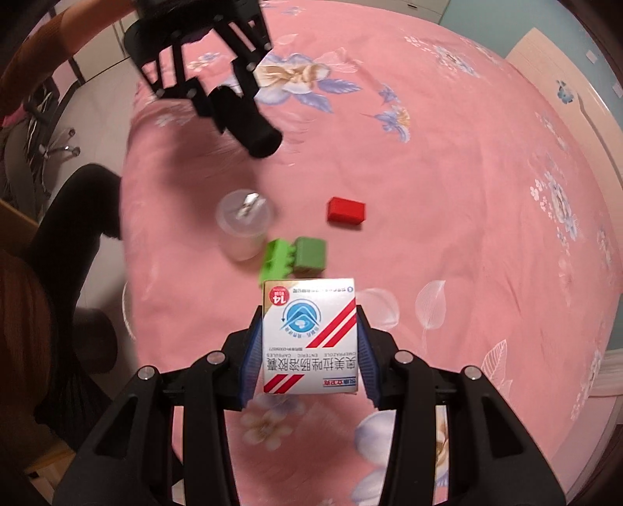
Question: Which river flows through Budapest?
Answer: The Danube

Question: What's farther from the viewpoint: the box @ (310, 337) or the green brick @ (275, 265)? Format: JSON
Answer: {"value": "green brick"}

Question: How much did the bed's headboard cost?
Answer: The photo can't tell me that.

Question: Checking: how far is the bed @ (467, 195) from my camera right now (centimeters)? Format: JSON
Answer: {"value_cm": 29.8}

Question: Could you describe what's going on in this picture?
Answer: A black gripper is holding a small white carton with red stripes and Chinese writing above a bed with a pink floral cover. A few colourful toy bricks and a clear container lie on the bed, and another black device reaches in from the top left. Someone in dark trousers appears to be sitting at the left edge.

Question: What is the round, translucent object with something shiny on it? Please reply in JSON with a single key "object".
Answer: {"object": "small clear plastic container"}

